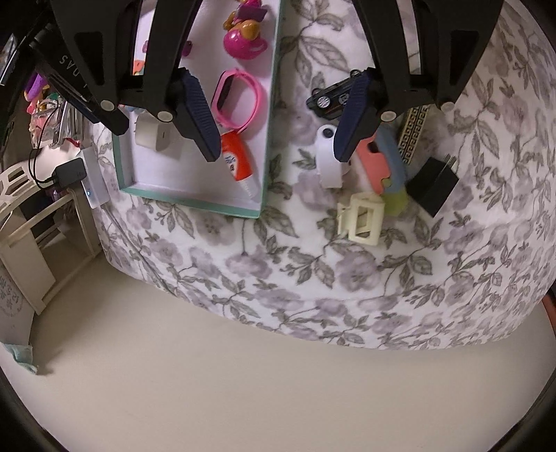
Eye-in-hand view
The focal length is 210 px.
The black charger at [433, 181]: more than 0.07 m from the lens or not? Yes.
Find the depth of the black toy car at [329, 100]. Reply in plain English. It's about 0.157 m away.
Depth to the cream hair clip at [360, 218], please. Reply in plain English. The camera is 0.207 m from the cream hair clip at [360, 218].
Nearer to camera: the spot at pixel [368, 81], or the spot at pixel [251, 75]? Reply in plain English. The spot at pixel [368, 81] is closest.
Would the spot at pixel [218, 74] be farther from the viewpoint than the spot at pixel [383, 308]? No.
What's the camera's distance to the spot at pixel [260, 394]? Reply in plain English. Its depth is about 0.272 m.
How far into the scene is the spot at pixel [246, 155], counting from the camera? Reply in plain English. Approximately 0.222 m.
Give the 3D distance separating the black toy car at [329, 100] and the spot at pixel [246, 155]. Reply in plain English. Straight line: 0.106 m.
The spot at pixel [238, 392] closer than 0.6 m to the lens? Yes.
